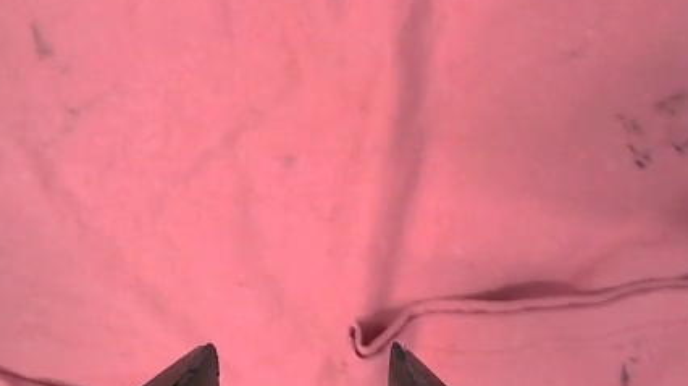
Distance from the jaw tips to the cloth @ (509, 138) along the approach axis in centimetres? No need to be exact. Just the number.
11
L/R offset to the cloth from the tips in centimetres? No need to be exact.
right 7
